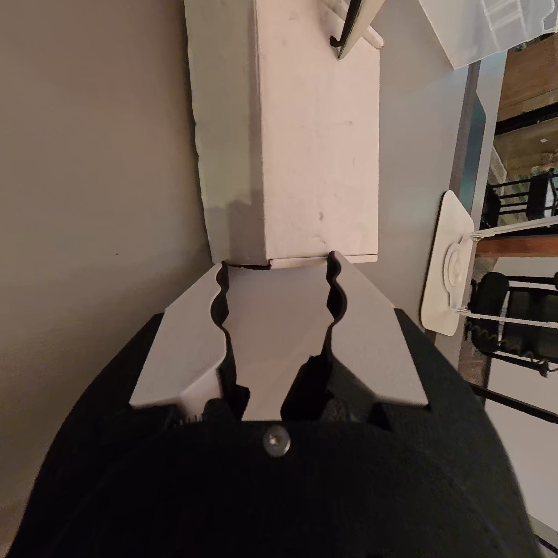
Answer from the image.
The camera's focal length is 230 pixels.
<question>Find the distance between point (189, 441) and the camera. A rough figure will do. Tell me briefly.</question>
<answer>Depth: 2in.</answer>
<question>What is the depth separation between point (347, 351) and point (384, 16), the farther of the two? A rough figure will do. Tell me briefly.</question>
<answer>Just about 7in.</answer>
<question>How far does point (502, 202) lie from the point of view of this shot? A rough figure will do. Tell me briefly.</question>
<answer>Maybe 130in.</answer>
